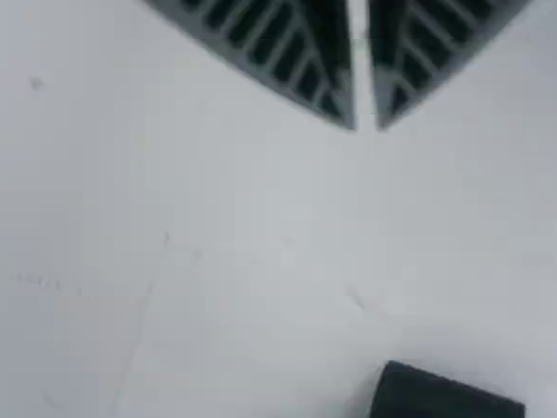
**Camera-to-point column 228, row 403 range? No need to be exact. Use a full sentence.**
The depth at point column 228, row 403 is 24 cm.

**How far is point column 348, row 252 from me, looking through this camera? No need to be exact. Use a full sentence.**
From where the picture was taken, point column 348, row 252 is about 24 cm away.

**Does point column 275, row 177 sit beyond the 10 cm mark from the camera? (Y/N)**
Y

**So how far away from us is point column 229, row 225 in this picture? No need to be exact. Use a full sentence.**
The z-distance from the camera to point column 229, row 225 is 24 cm.

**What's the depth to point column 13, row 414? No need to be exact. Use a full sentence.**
The range from the camera to point column 13, row 414 is 23 cm.

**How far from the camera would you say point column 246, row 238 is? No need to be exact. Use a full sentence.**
The distance between the lens and point column 246, row 238 is 24 cm.

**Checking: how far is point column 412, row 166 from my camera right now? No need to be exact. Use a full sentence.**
In this image, the depth of point column 412, row 166 is roughly 25 cm.

